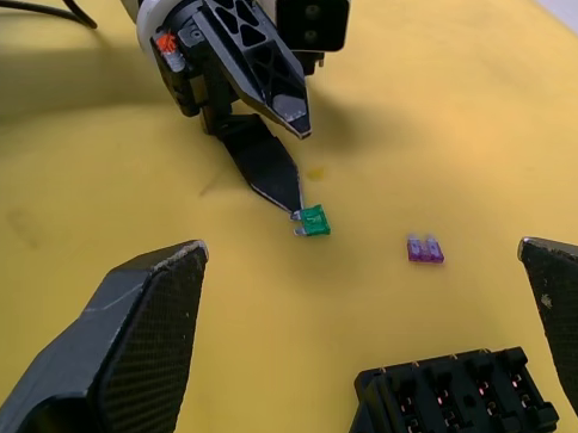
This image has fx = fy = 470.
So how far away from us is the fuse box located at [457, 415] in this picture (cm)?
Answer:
Roughly 16.3 cm.
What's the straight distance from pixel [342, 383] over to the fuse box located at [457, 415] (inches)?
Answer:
Around 1.9 in.
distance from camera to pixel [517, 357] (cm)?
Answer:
Somewhere near 17.6 cm.
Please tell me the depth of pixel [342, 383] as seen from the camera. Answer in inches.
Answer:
It's about 7.6 in away.
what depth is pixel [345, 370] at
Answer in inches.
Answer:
It's 7.7 in away.
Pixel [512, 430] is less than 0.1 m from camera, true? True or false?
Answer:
false
